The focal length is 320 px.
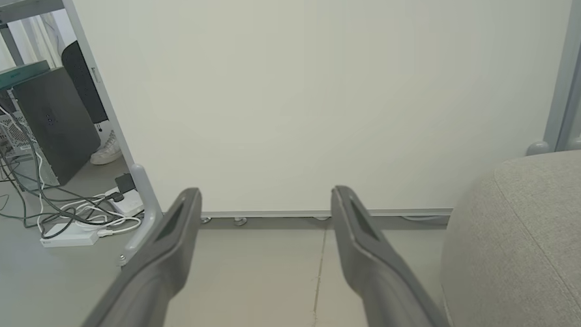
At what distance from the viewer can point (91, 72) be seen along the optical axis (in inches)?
27.43

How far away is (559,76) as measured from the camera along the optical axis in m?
0.610

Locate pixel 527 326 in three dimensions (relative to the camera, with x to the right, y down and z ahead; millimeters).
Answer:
(195, 134, 289)

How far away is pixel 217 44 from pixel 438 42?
0.422 m

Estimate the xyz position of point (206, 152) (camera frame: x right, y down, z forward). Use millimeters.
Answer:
(-207, -27, 779)

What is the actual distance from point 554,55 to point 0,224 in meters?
1.640

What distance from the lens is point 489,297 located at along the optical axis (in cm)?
35.7

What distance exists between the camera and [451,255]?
497 millimetres

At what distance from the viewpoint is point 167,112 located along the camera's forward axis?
2.403 feet

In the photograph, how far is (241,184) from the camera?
32.12 inches

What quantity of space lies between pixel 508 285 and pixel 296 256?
514 millimetres

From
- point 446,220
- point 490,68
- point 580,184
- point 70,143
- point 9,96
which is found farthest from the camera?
point 70,143

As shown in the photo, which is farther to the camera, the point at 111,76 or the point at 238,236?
the point at 238,236

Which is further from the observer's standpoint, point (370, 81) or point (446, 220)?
point (446, 220)

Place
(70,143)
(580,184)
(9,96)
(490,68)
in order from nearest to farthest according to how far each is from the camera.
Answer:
(580,184)
(490,68)
(9,96)
(70,143)

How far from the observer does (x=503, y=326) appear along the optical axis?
0.323 metres

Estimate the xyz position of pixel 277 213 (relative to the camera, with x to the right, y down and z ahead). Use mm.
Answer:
(-36, 127, 849)

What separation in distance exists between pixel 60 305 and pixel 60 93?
1041 millimetres

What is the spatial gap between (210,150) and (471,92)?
566 millimetres

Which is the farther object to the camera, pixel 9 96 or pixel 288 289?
pixel 9 96

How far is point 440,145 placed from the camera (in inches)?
27.85

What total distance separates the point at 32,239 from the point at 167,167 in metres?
0.589

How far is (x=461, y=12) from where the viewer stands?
0.574 m
